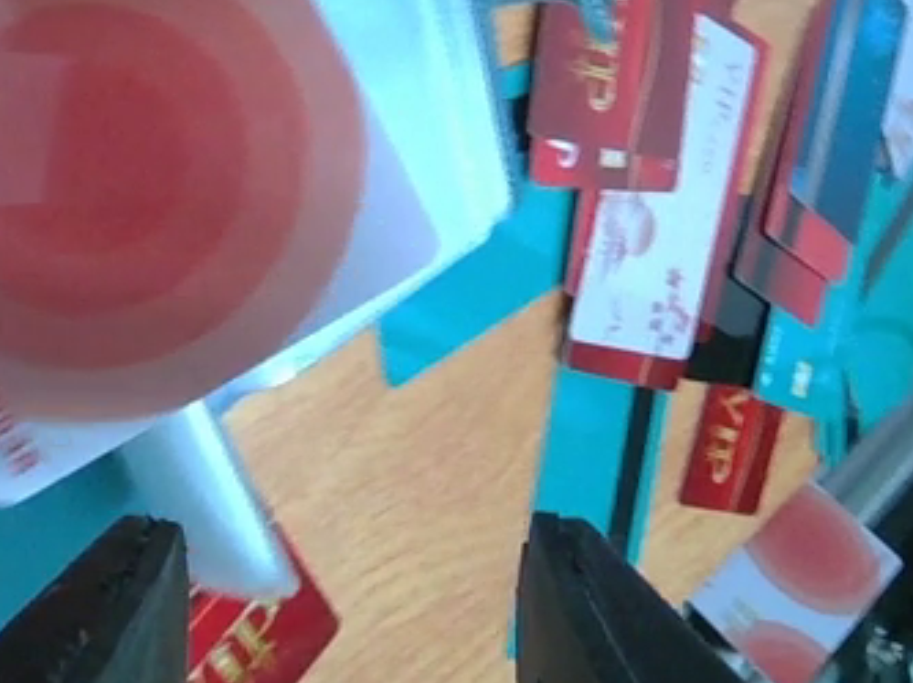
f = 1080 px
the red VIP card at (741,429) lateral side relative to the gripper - Right
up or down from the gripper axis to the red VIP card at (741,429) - Down
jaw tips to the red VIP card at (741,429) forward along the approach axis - 7.4 inches
